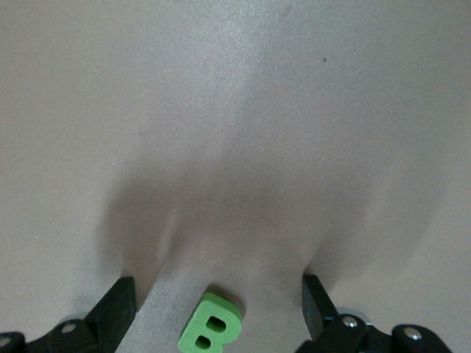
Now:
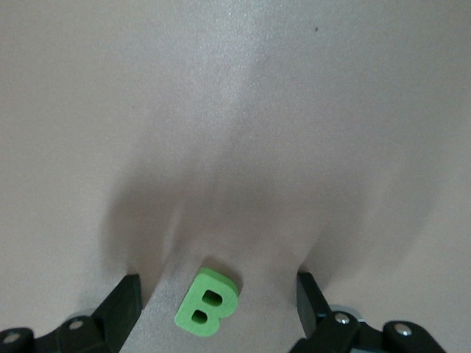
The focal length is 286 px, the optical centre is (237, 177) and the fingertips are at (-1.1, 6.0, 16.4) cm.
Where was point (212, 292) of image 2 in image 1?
[216, 319]
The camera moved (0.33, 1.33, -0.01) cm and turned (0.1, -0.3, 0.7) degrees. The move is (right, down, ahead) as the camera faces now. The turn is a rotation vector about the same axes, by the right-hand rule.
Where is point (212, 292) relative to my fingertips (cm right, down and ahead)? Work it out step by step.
Same point in image 1: (216, 319)
Lens distortion: small
Without the rotation = (216, 319) rotated by (-0.1, 0.3, -0.7) degrees = (219, 320)
Disparity in y = 320 - 292 = 28 px
Pixels from centre = 320 - 177 = 143 px
Depth = (focal length × move down - pixels from centre × move ahead) / disparity = (286 × 1.33 - 143 × (-0.01)) / 28 = (380.38 - (-1.43)) / 28 = 381.81 / 28 = 13.6 cm
Right of the camera = (x - centre x) × depth / focal length = (212 - 237) × 13.6 / 286 = -1.2 cm
Down from the camera = (y - centre y) × depth / focal length = (292 - 177) × 13.6 / 286 = 5.5 cm
Offset = (right, down, depth) - fingertips = (-1.2, 5.5, 13.6) - (-1.1, 6.0, 16.4) = (-0.1, -0.5, -2.8) cm
Between the fingers? maybe
